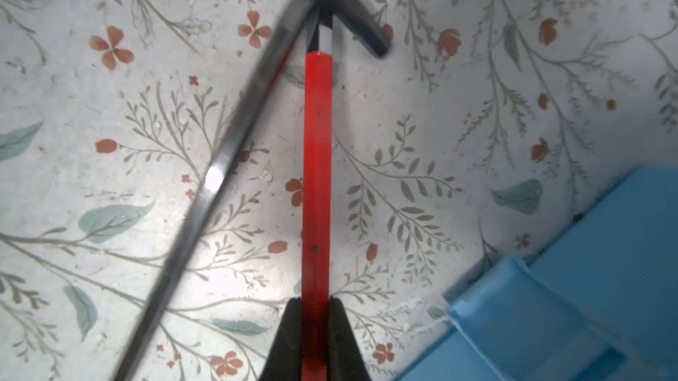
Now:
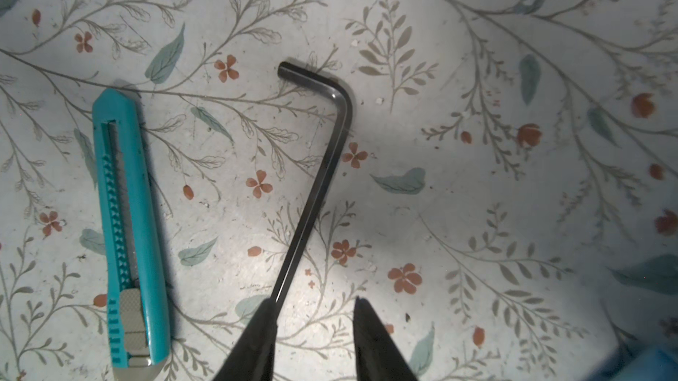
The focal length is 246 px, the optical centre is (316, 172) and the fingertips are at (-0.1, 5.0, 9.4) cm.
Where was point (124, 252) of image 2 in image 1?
out of view
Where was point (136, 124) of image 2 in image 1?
out of view
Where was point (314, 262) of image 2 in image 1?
[194, 166]
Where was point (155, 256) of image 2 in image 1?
out of view
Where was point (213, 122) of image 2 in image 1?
out of view
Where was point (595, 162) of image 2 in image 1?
[499, 83]
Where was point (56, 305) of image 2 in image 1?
out of view
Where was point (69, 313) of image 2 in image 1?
out of view
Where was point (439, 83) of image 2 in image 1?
out of view
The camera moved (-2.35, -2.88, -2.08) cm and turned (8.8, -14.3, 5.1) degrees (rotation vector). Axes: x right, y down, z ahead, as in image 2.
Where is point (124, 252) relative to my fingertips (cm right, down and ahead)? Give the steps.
In image 1: out of view, so can't triangulate
Depth ≈ 13.8 cm
Right of the camera ≈ -10.8 cm
Down from the camera ≈ 4.2 cm
From the fingertips = (right, down, depth) - fingertips = (-10.8, 4.2, 13.8) - (-0.1, 5.0, 9.4) = (-10.7, -0.8, 4.4) cm
Would the fingertips close on that exact spot? no
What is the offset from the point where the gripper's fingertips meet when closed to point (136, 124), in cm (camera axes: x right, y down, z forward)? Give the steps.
In image 1: out of view, so can't triangulate
Depth ≈ 13.5 cm
Right of the camera = (x - centre x) × depth / focal length = (136 - 316) × 13.5 / 246 = -9.9 cm
Down from the camera = (y - centre y) × depth / focal length = (124 - 172) × 13.5 / 246 = -2.6 cm
From the fingertips = (right, down, depth) - fingertips = (-9.9, -2.6, 13.5) - (-0.1, 5.0, 9.4) = (-9.8, -7.6, 4.1) cm
Would the fingertips close on that exact spot? no
